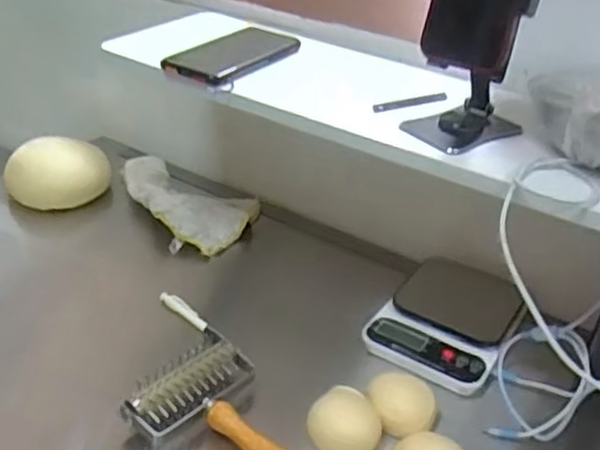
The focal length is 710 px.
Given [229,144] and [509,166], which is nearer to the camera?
[509,166]

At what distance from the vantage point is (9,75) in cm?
164.2

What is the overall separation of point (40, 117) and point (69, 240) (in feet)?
2.641

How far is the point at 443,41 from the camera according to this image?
2.040ft

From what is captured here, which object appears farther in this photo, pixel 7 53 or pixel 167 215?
pixel 7 53

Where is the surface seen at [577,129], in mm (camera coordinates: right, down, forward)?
(213, -73, 554)

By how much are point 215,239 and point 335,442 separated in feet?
1.147

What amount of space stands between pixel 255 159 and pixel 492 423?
519 millimetres

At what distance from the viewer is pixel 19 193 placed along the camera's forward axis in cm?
94.4

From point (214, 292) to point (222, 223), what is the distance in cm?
9.1

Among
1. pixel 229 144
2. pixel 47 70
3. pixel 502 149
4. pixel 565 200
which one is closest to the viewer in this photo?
pixel 565 200

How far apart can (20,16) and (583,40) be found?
4.092 ft

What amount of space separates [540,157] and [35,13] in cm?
128.6

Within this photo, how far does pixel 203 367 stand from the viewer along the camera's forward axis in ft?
2.187

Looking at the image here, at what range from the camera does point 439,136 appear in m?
0.641

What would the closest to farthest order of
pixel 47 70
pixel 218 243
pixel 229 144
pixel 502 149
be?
1. pixel 502 149
2. pixel 218 243
3. pixel 229 144
4. pixel 47 70

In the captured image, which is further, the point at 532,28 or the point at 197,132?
the point at 197,132

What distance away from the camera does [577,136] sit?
55.7cm

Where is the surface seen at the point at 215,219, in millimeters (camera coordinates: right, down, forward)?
(-110, -7, 922)

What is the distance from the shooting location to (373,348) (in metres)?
0.738

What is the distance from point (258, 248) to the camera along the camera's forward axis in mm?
992

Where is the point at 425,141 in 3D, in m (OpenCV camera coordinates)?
(0.111, -0.074, 0.634)

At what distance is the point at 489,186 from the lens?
582 mm
